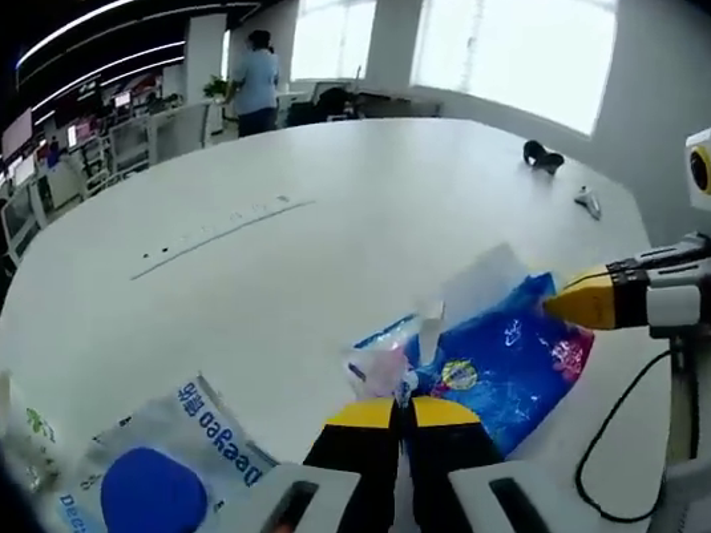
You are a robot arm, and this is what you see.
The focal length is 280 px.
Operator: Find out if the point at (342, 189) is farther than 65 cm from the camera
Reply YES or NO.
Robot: NO
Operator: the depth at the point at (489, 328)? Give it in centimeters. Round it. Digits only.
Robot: 14
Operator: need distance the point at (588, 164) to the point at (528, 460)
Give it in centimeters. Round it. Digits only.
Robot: 229
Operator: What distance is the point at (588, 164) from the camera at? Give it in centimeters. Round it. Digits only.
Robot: 147
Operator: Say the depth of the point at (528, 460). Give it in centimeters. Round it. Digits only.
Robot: 14
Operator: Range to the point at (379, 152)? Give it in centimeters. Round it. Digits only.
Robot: 67
